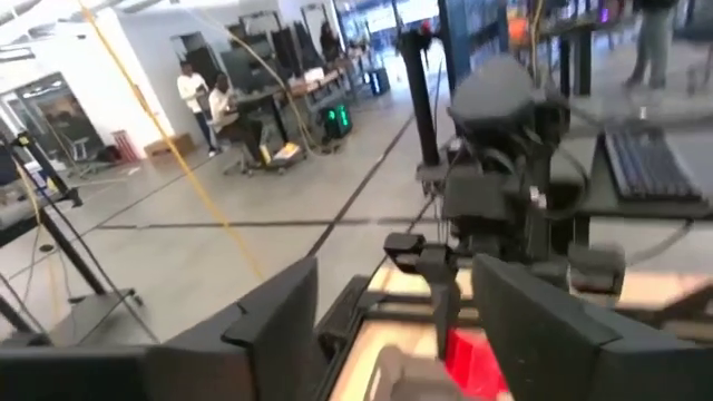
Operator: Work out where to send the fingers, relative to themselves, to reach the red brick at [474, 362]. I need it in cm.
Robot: right 7.2 cm; down 14.0 cm; forward 10.7 cm
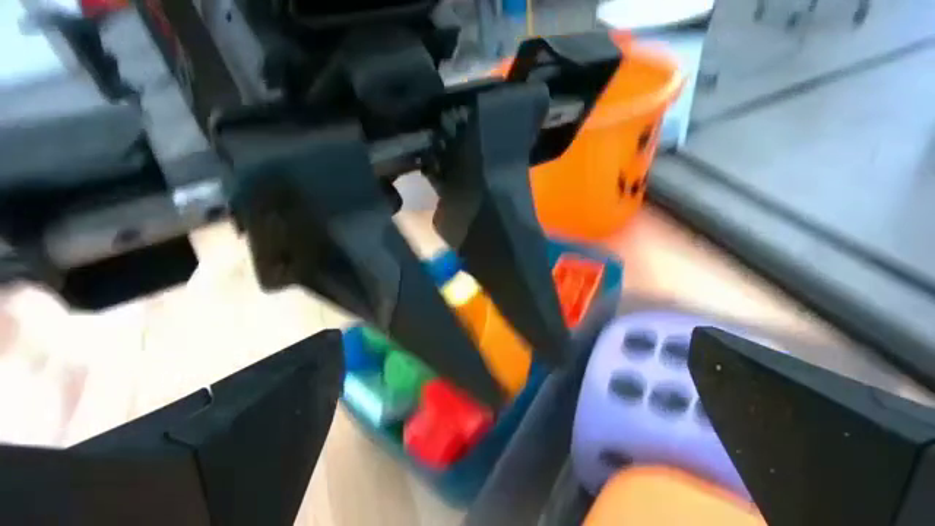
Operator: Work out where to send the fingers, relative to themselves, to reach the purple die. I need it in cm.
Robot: right 7.0 cm; down 7.3 cm; forward 9.1 cm
